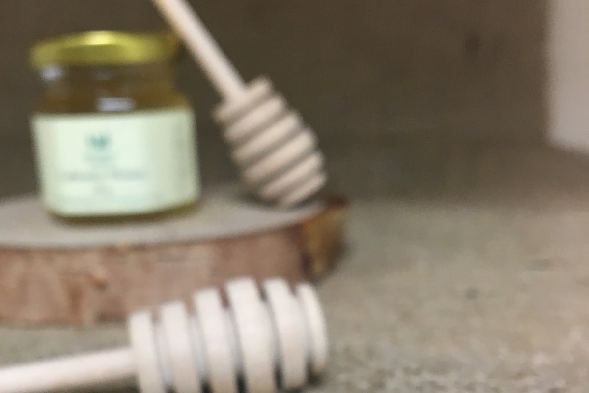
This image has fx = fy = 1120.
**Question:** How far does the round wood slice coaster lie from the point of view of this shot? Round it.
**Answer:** The round wood slice coaster sits about 38 centimeters away.

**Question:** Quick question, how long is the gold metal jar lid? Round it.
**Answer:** Approximately 5 centimeters.

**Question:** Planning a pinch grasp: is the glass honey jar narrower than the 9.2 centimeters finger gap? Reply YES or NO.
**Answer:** YES

